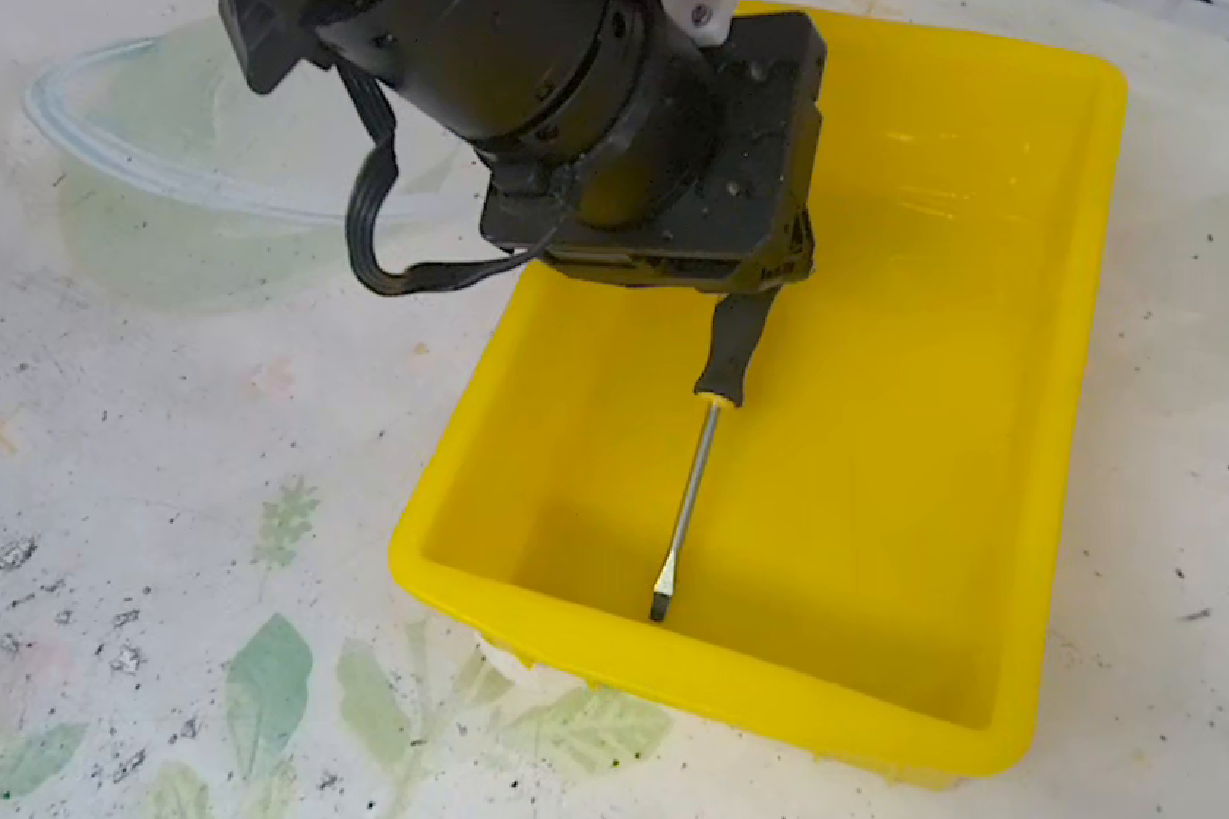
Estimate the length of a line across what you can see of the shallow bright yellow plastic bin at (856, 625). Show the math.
Physical span ~ 17.4 cm
Edge pixels: (493, 340), (1072, 425)
Span in the image = sqrt((1072 - 493)**2 + (425 - 340)**2) = 585 px
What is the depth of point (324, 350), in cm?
40.7
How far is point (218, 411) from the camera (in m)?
0.397
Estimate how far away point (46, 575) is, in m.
0.369
